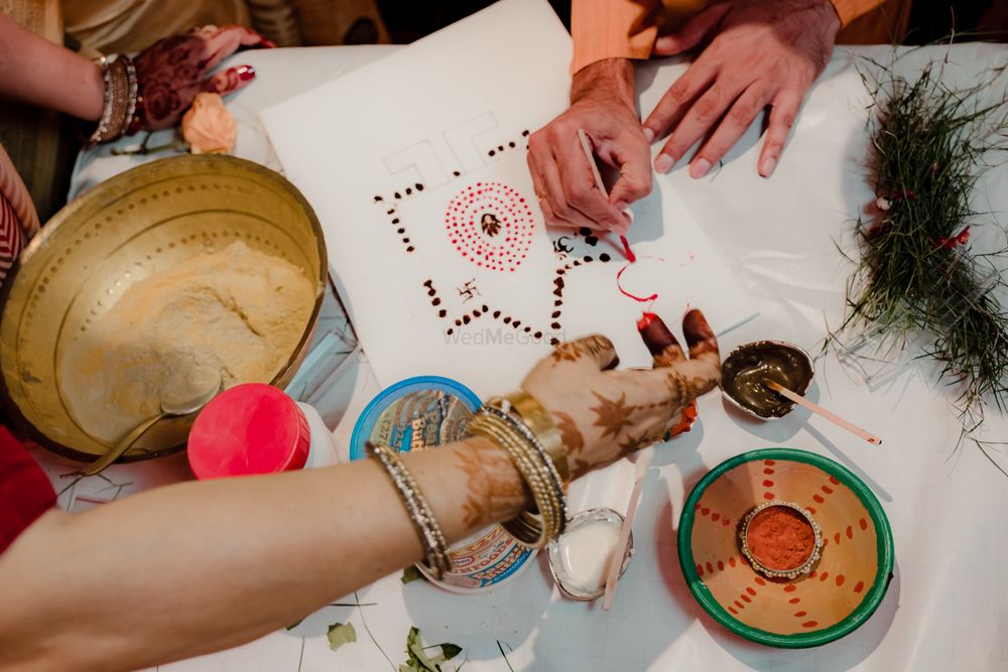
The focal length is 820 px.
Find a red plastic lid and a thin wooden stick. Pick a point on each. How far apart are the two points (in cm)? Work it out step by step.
Red plastic lid: at (249, 433), depth ~ 56.3 cm
Thin wooden stick: at (626, 526), depth ~ 58.2 cm
Difference in the image plane ~ 26.9 cm
Depth difference = 58.2 - 56.3 = 1.9 cm
Distance = sqrt(difference in the image plane**2 + depth difference**2) = sqrt(26.9**2 + 1.9**2) = 27.0 cm
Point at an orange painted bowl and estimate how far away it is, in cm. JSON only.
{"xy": [801, 595], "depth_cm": 58.0}
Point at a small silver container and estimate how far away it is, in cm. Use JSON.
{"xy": [558, 549], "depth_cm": 61.6}
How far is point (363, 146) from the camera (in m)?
0.785
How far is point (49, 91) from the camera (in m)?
0.761
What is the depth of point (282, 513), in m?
0.422
